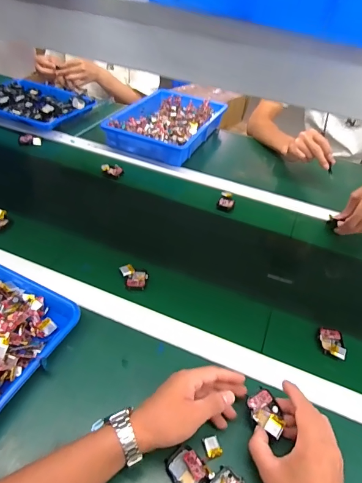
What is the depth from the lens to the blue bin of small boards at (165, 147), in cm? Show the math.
Edges: (101, 128), (226, 105)
Actual span across the line of sight: about 36.1 cm
Span in the image = sqrt((226 - 101)^2 + (128 - 105)^2) = 127 px
Focal length: about 350 px
Depth = focal length * actual span / span in the image = 350 * 36.1 / 127 = 99.5 cm
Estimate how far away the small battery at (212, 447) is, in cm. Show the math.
Edges: (209, 436), (216, 458)
Actual span across the line of sight: about 2.8 cm
Span in the image = sqrt((216 - 209)^2 + (458 - 436)^2) = 23 px
Depth = focal length * actual span / span in the image = 350 * 2.8 / 23 = 42.6 cm
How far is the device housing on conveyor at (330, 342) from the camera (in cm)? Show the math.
Edges: (320, 327), (344, 360)
Actual span across the line of sight: about 6.4 cm
Span in the image = sqrt((344 - 320)^2 + (360 - 327)^2) = 41 px
Depth = focal length * actual span / span in the image = 350 * 6.4 / 41 = 54.6 cm
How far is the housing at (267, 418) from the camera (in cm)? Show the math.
Edges: (251, 396), (278, 440)
Actual span across the line of sight: about 6.3 cm
Span in the image = sqrt((278 - 251)^2 + (440 - 396)^2) = 52 px
Depth = focal length * actual span / span in the image = 350 * 6.3 / 52 = 42.4 cm
